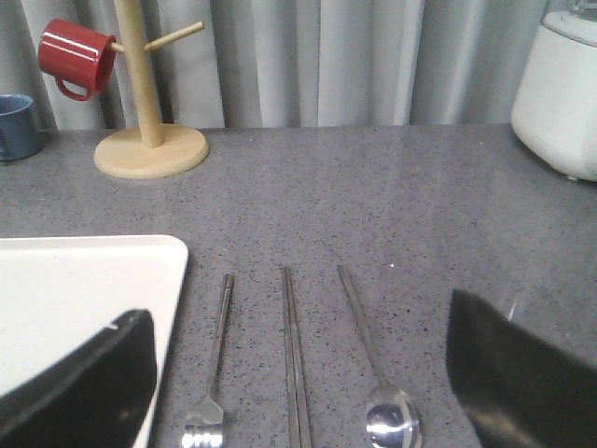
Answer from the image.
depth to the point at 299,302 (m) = 0.403
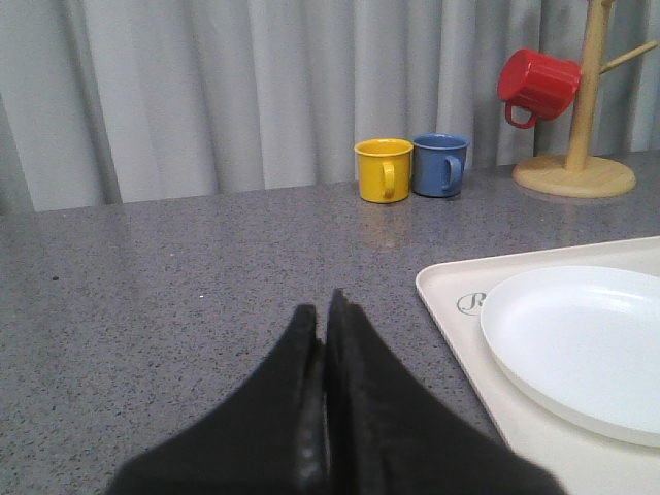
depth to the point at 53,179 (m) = 0.683
